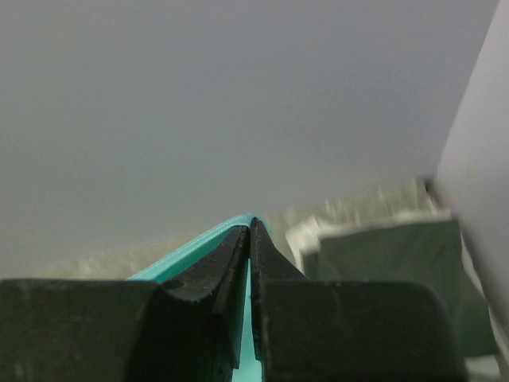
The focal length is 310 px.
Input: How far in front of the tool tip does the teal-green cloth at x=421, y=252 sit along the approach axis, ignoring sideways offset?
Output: About 14.9 centimeters.
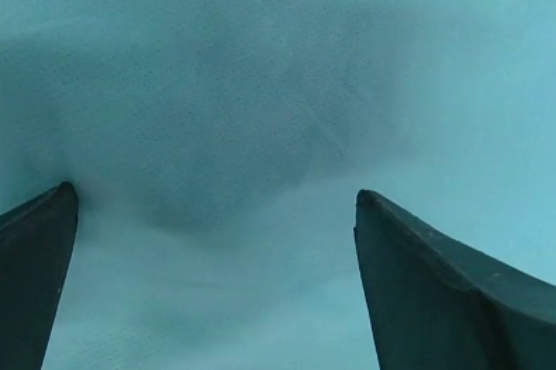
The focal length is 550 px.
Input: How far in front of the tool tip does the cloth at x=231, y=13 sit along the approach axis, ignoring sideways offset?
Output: About 3.3 centimeters.
